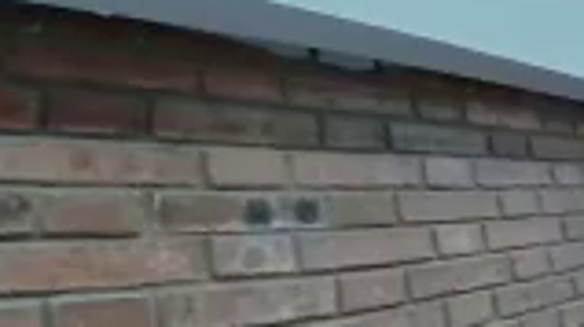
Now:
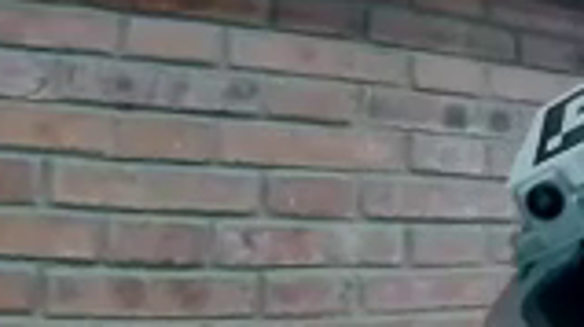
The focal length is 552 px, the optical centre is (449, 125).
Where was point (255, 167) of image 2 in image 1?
[34, 295]
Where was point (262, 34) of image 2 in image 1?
[31, 141]
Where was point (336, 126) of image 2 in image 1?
[123, 239]
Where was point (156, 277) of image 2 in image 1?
out of view
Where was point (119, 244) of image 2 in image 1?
out of view
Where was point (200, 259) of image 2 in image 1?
out of view
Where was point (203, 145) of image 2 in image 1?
out of view
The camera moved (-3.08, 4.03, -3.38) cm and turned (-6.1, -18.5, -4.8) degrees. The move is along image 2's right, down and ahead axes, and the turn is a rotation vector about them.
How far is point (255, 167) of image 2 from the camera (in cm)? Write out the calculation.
Same point in image 1: (34, 295)
Lens distortion: too large to triangulate
Depth ≈ 65.7 cm
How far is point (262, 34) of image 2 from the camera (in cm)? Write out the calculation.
Same point in image 1: (31, 141)
Lens distortion: too large to triangulate
Depth ≈ 68.7 cm
